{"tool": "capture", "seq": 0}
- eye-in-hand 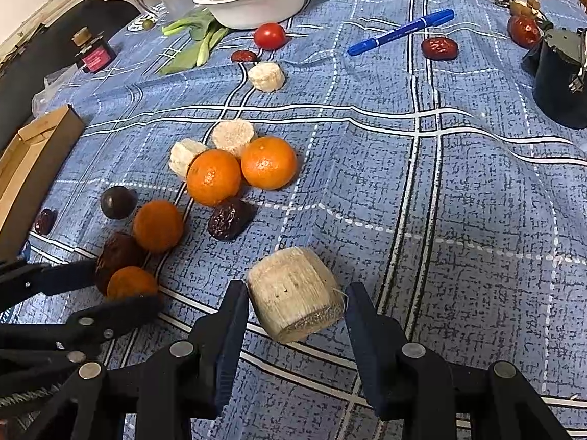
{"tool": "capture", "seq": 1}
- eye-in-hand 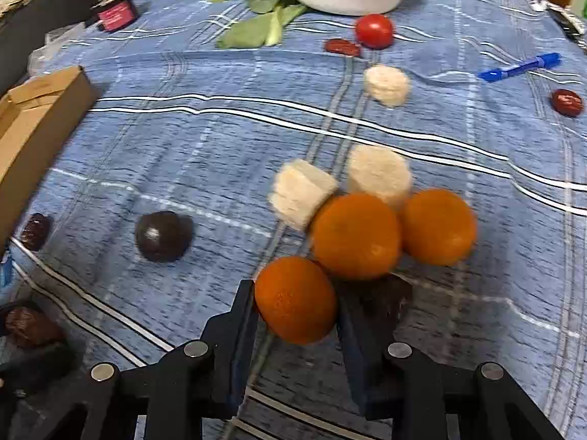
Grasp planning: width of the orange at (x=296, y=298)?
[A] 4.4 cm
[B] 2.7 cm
[B] 2.7 cm
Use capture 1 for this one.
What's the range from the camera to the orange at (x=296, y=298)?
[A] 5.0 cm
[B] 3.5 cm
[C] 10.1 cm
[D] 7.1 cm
[C] 10.1 cm
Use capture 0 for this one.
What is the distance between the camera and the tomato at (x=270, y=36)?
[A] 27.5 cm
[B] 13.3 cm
[A] 27.5 cm
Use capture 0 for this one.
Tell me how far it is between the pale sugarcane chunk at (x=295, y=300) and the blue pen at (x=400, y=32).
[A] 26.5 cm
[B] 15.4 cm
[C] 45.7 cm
[A] 26.5 cm
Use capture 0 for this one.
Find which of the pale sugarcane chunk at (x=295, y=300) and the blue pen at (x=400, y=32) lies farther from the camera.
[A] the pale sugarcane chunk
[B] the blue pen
[B] the blue pen
